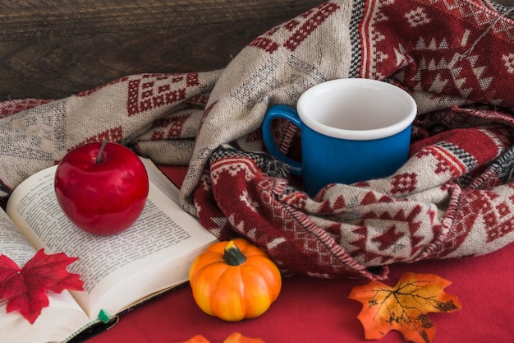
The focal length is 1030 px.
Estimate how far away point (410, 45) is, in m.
0.812
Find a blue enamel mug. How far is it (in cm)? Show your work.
Position in the image: (346, 131)
Edge pixels: (266, 147), (415, 114)
Size in pixels = √((415 − 266)² + (147 − 114)²) = 153 px
Physical size ≈ 11.4 cm
Depth = focal length × physical size / size in pixels = 1030 × 11.4 / 153 = 76.7 cm
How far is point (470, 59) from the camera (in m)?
0.794
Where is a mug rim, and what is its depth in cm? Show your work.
Position in the image: (358, 132)
Edge pixels: (296, 108), (416, 113)
Size in pixels = √((416 − 296)² + (113 − 108)²) = 120 px
Physical size ≈ 8.6 cm
Depth = focal length × physical size / size in pixels = 1030 × 8.6 / 120 = 73.8 cm
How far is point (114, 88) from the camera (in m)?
0.881
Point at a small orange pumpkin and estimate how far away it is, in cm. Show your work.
Position in the image: (234, 280)
Edge pixels: (189, 275), (281, 285)
Size in pixels = √((281 − 189)² + (285 − 275)²) = 93 px
Physical size ≈ 6.3 cm
Depth = focal length × physical size / size in pixels = 1030 × 6.3 / 93 = 69.8 cm
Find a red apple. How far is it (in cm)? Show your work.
Position in the image: (102, 187)
Edge pixels: (62, 159), (139, 214)
Size in pixels = √((139 − 62)² + (214 − 159)²) = 95 px
Physical size ≈ 6.8 cm
Depth = focal length × physical size / size in pixels = 1030 × 6.8 / 95 = 73.7 cm
